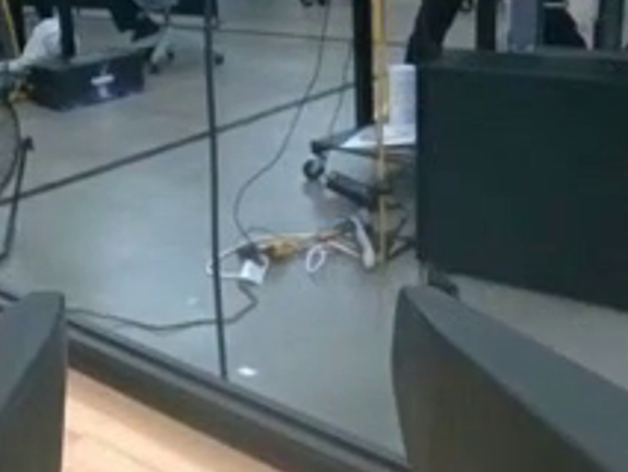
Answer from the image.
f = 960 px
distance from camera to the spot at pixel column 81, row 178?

367.1 centimetres

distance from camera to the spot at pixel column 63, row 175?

371.2 centimetres

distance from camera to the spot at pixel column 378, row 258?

291.8 centimetres

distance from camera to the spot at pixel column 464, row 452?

9.2 centimetres

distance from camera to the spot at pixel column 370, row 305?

263.7 centimetres

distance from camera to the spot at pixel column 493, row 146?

253.2 centimetres

